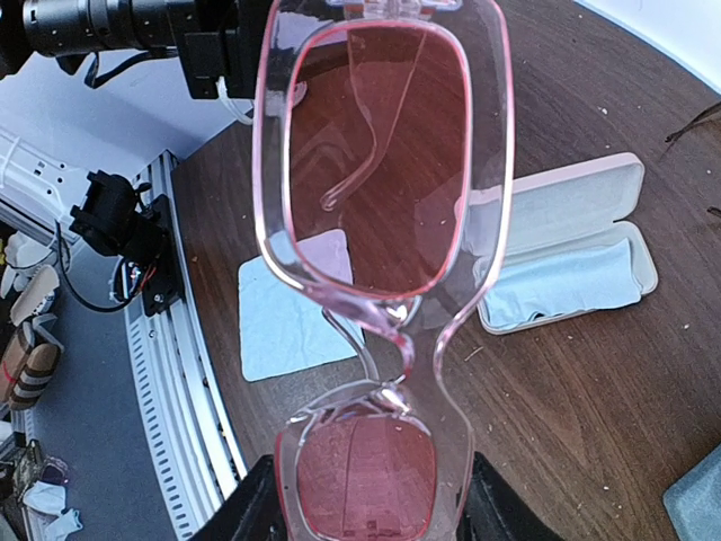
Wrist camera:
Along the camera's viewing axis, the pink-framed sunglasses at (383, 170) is 70 mm out.
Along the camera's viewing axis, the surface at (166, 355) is 409 mm out.
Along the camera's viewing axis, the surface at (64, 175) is 331 mm out.
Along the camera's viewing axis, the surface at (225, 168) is 515 mm out.
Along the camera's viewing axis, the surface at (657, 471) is 212 mm out.
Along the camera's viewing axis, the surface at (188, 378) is 390 mm out.
